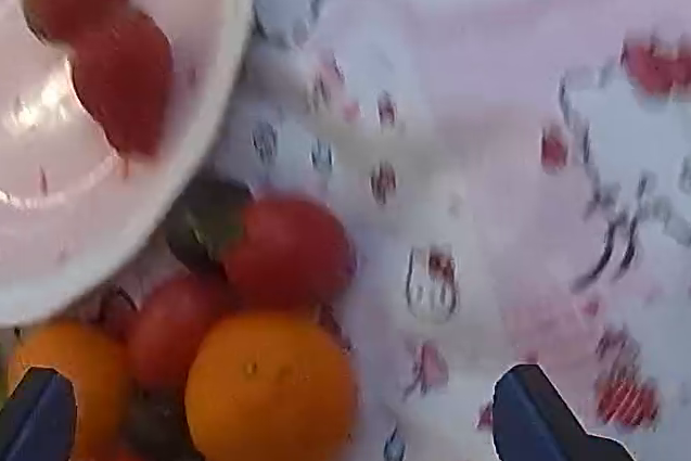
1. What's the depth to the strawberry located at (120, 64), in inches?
About 7.9 in.
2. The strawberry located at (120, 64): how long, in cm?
About 4.7 cm.
